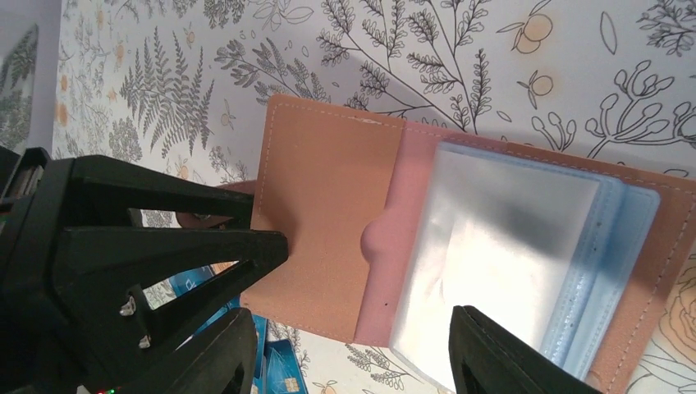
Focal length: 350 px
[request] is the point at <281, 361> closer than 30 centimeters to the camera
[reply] Yes.
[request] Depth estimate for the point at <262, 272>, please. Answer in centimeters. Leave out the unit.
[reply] 15
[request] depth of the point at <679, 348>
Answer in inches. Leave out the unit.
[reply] 4
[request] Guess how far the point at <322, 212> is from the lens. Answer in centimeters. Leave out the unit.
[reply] 16
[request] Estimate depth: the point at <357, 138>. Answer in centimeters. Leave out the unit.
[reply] 15
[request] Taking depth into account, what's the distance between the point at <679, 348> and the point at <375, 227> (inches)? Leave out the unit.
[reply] 4
